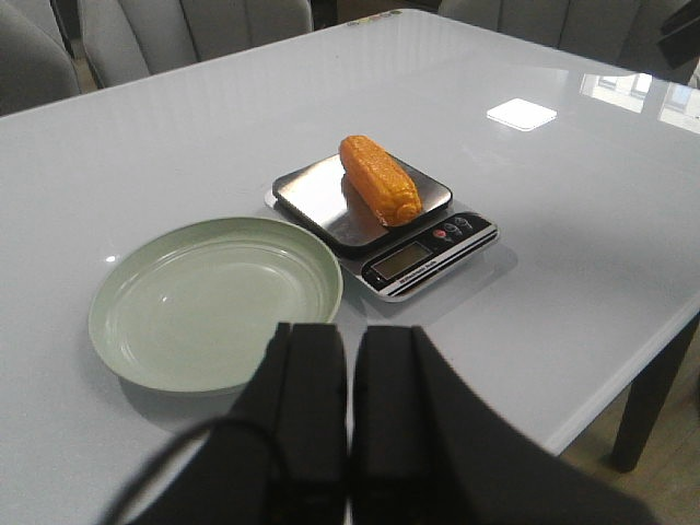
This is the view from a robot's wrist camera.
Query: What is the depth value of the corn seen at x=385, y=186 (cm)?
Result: approx. 46.2 cm
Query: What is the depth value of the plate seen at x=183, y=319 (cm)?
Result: approx. 44.0 cm
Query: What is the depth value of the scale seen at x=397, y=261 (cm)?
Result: approx. 46.2 cm
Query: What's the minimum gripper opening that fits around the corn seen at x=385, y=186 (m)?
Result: approx. 0.043 m
